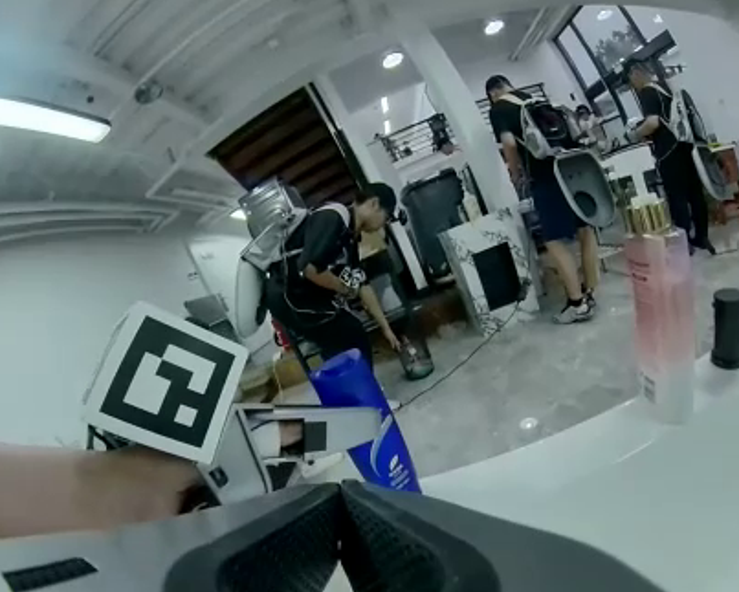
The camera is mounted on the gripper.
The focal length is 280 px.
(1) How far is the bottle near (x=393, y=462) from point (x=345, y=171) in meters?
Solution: 3.79 metres
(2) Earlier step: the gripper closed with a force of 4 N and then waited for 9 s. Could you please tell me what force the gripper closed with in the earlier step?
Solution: The gripper closed with a force of 4 N.
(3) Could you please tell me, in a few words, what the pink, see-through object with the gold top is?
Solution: A pink bottle
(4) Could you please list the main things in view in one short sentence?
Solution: There are several people wearing backpacks, some bottles on or near a white surface, a black-and-white marker, and gripper jaws.
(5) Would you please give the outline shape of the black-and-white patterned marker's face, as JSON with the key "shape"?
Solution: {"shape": "square"}
